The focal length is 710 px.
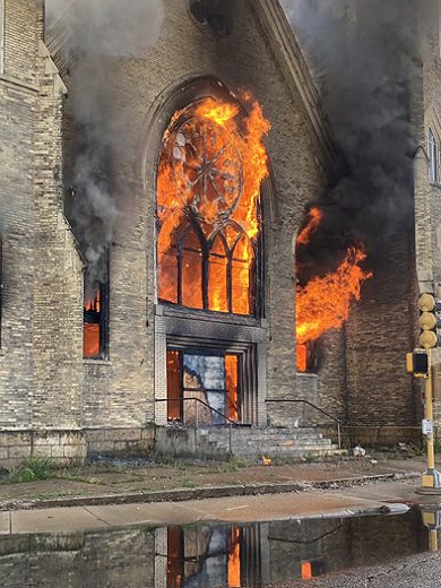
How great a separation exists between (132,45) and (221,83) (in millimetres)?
3305

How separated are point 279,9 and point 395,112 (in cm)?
499

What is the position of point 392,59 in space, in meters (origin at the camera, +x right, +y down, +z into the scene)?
(5.63, -7.67, 24.67)

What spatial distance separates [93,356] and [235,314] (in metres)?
5.20

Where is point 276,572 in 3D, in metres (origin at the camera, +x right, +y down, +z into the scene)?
(0.51, 2.52, 6.26)

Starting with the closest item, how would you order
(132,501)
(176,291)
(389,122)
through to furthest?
(132,501)
(176,291)
(389,122)

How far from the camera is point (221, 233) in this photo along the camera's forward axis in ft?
70.6

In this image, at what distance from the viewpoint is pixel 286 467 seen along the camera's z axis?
51.5 feet

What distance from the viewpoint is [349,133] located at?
24545mm

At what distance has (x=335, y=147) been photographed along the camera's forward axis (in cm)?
2455

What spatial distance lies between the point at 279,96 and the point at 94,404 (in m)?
12.0

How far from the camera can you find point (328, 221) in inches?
946

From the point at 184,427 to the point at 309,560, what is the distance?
10.8 metres

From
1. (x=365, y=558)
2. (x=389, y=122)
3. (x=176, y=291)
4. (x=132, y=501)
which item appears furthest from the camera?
(x=389, y=122)

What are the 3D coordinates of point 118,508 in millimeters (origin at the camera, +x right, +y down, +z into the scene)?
(-1496, 3142, 10068)

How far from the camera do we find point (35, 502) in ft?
33.2

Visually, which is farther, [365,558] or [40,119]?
[40,119]

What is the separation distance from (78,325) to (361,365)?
37.1 ft

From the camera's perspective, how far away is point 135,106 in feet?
62.9

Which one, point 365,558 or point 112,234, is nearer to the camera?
point 365,558

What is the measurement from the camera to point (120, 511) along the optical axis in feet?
32.0

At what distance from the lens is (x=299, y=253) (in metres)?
24.1

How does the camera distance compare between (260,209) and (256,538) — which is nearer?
(256,538)
